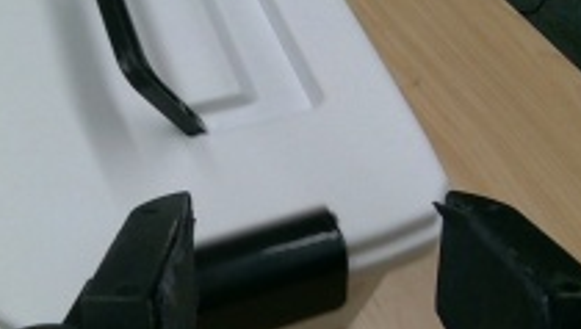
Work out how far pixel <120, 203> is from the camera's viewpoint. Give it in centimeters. 21.5 centimeters.
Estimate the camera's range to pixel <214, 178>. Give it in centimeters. 22.5 centimeters.
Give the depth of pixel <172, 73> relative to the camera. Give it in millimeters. 252 millimeters.
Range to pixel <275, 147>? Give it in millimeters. 235 millimeters.
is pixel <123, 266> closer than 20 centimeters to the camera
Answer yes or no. Yes.
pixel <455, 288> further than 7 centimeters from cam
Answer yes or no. Yes.
